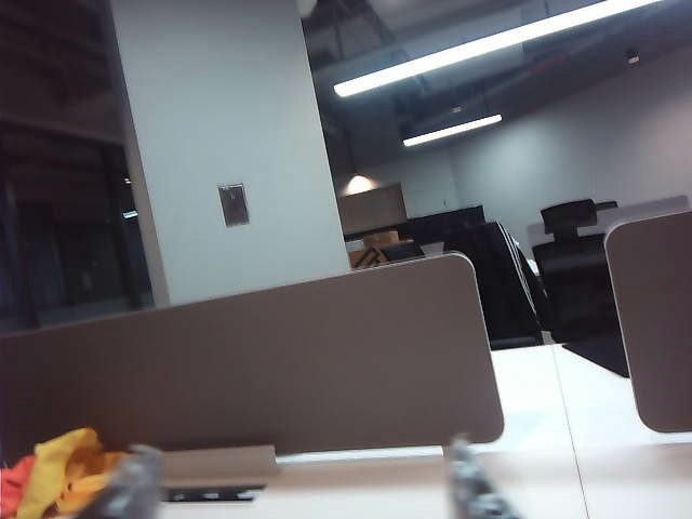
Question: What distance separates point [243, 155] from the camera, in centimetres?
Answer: 266.6 centimetres

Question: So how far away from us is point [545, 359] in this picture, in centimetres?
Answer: 132.0 centimetres

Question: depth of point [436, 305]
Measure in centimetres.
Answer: 81.8 centimetres

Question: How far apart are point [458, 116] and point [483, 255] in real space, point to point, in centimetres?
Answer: 397.0 centimetres

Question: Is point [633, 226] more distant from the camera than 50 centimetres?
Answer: Yes

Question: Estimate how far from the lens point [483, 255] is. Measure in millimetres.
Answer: 2827 millimetres

